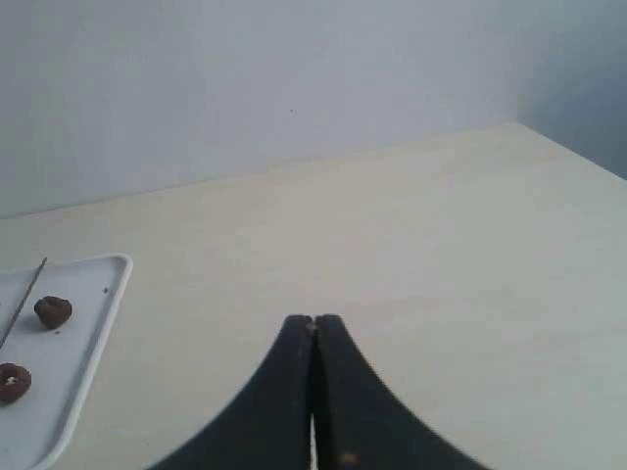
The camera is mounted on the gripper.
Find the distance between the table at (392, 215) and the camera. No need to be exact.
55 centimetres

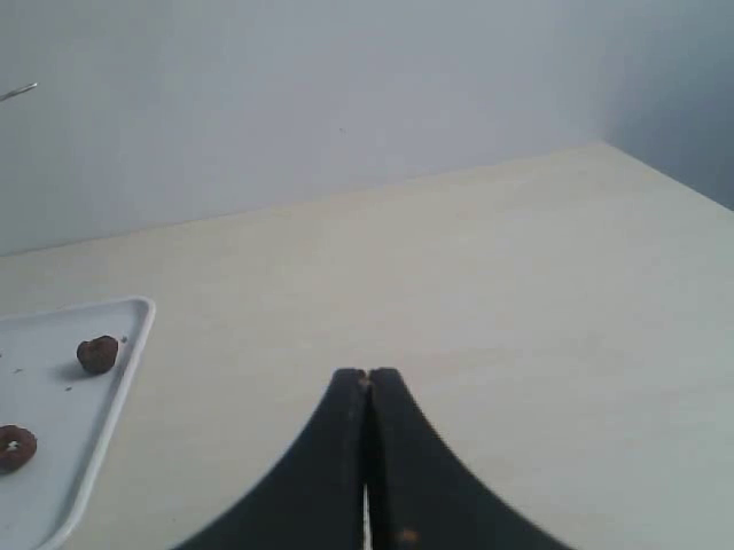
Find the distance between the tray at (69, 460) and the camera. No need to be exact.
37 centimetres

